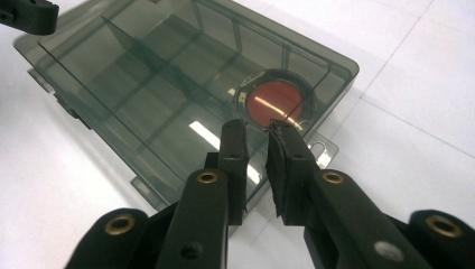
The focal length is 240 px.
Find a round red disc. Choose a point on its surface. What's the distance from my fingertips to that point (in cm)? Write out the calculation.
Where the fingertips would meet: pixel (256, 148), depth: about 11.2 cm
Round red disc: pixel (275, 99), depth: about 17.9 cm
Forward = object depth - fingertip depth = 17.9 - 11.2 = 6.7 cm
Right of the fingertips: about 1.9 cm
Down from the fingertips: about -3.2 cm
Distance = sqrt(forward^2 + right^2 + down^2) = sqrt(6.7^2 + 1.9^2 + (-3.2)^2) = 7.7 cm
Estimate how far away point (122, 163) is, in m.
0.19
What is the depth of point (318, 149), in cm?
13.3
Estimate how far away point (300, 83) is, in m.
0.18
